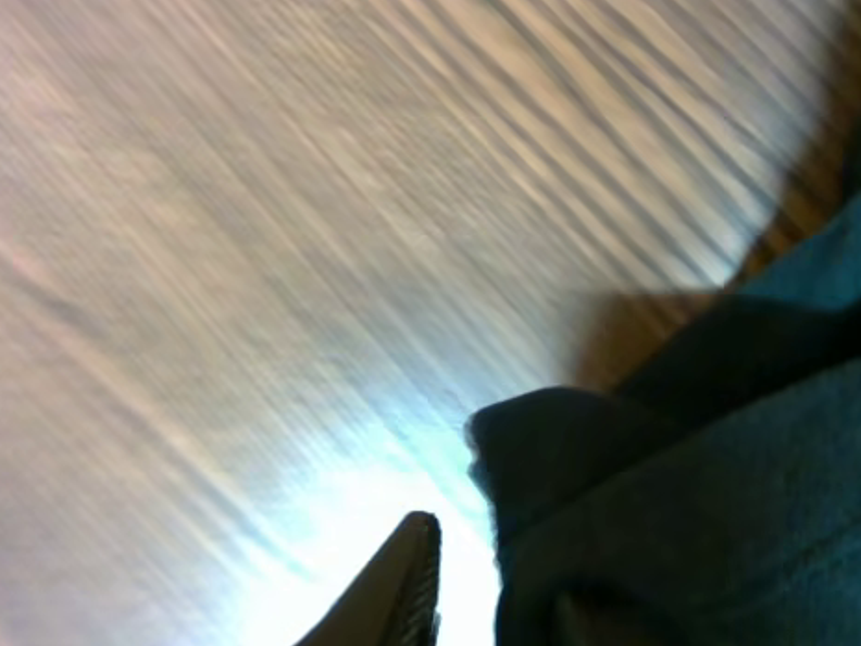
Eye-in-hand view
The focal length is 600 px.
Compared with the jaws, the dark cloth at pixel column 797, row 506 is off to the right.
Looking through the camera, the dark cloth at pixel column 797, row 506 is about 131 millimeters away.
